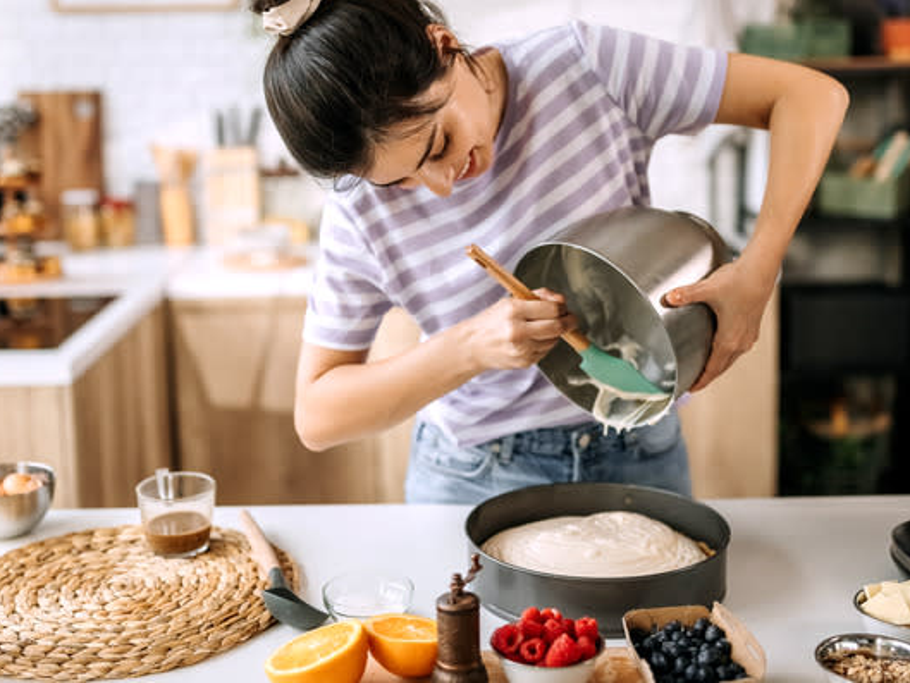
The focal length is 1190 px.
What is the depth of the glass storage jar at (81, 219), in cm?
370.1
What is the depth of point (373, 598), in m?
1.335
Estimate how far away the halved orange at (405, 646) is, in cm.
121.2
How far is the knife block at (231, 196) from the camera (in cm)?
374.4
